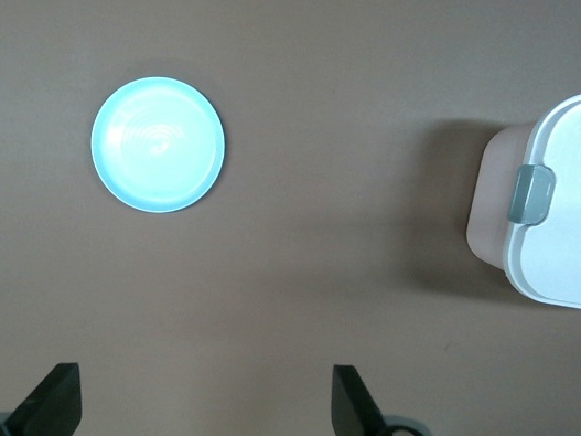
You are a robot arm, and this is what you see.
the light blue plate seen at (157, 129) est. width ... 18.5 cm
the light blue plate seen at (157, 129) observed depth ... 60.3 cm
